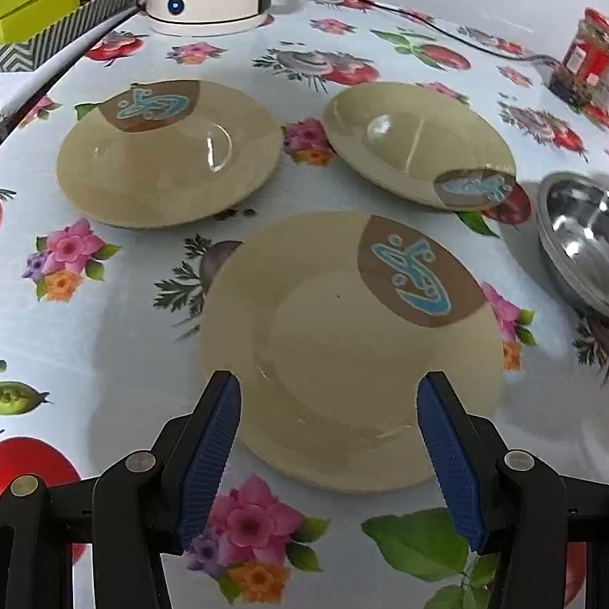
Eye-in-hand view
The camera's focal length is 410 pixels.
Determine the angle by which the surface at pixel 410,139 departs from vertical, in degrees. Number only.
84
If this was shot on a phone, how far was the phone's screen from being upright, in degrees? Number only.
59
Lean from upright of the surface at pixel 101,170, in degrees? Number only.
74
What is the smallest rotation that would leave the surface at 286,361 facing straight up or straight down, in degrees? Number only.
2
